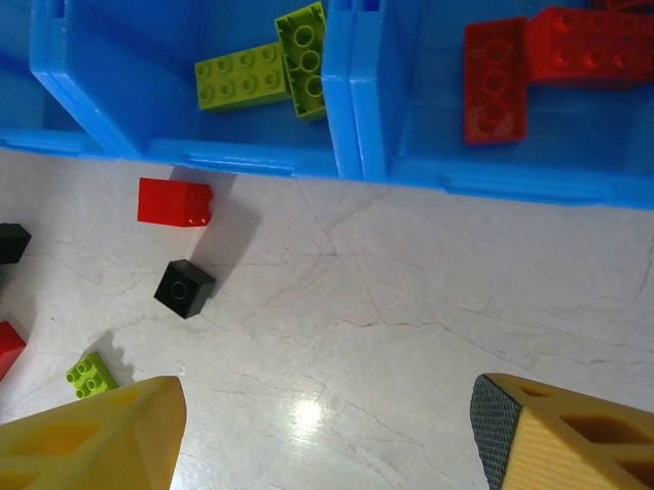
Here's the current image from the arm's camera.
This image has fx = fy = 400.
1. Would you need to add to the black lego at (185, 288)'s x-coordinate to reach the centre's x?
Yes.
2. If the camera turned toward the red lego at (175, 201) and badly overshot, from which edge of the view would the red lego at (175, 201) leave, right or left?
Right.
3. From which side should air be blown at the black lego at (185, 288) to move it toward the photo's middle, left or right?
Left.
